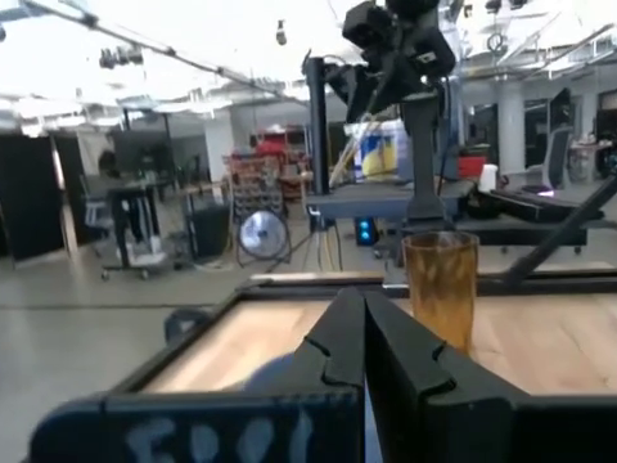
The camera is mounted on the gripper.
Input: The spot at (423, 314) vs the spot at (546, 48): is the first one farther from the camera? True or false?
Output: False
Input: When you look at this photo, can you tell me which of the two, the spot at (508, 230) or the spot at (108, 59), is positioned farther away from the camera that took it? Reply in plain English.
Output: The spot at (108, 59) is further.
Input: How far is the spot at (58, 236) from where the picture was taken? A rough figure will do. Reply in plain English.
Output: Roughly 4.5 m from the viewpoint.
